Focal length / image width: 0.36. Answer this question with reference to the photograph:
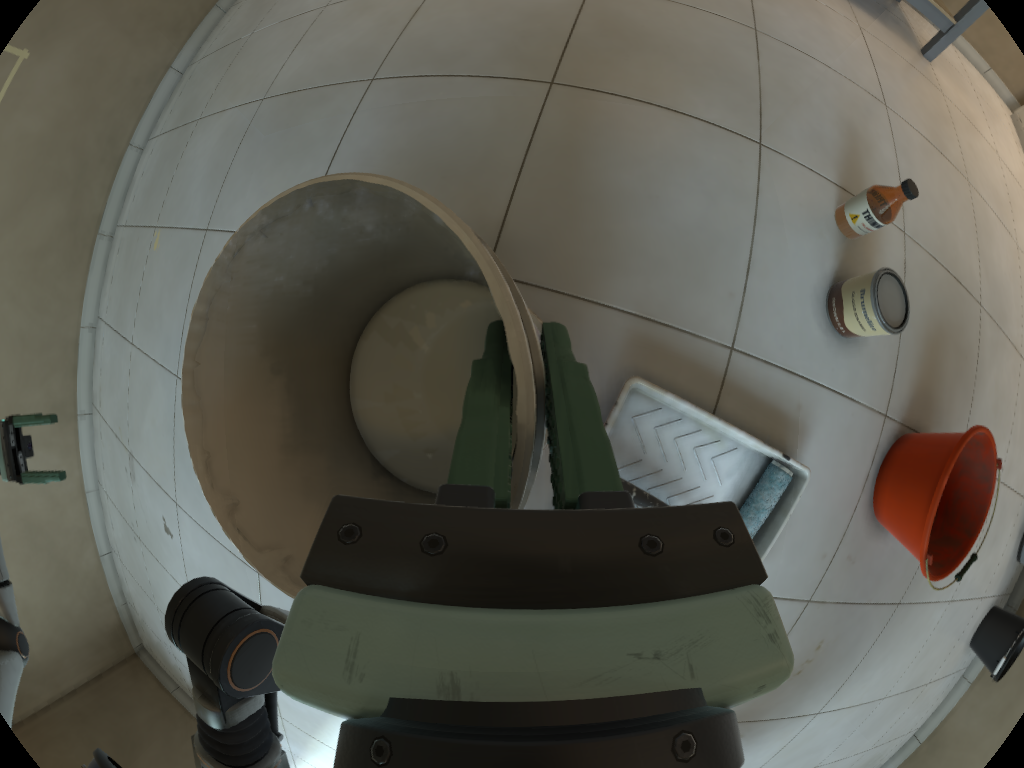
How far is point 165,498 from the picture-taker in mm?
752

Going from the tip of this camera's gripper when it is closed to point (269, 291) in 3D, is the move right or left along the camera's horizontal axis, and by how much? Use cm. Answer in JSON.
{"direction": "left", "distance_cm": 14.8}

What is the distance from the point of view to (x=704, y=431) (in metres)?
0.49

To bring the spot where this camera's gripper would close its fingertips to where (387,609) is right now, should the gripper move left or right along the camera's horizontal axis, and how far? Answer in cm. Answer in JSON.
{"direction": "left", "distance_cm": 2.5}

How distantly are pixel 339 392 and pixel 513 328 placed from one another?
0.752ft

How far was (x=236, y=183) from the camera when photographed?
0.64m

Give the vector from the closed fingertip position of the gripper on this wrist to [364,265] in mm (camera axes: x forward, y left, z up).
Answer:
(51, 103, 56)

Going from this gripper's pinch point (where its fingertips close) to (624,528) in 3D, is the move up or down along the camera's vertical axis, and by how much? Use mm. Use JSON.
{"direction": "down", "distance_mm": 47}

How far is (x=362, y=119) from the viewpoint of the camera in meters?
0.57

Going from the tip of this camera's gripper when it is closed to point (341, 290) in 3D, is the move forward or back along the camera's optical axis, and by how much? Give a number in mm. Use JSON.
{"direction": "forward", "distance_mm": 64}

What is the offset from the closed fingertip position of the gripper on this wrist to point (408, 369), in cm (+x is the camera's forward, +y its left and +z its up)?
(11.7, 8.9, -1.0)

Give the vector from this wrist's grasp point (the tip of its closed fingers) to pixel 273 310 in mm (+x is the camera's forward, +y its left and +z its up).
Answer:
(23, 153, 24)

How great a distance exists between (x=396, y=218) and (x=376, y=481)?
199 millimetres

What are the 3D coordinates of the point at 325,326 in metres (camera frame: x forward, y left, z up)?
(0.244, 0.137, 0.042)

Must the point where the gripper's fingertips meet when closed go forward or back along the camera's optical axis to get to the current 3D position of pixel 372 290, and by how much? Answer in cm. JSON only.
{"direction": "forward", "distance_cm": 9.0}

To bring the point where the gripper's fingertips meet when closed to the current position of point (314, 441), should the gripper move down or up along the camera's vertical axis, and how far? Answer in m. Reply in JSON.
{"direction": "down", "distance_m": 0.063}

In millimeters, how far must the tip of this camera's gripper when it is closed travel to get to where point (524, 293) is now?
394

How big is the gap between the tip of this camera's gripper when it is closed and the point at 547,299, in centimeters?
38.9

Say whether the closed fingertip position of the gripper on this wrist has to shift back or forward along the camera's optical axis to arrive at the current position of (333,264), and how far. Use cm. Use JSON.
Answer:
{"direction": "forward", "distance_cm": 3.2}

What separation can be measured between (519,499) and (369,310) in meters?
0.23
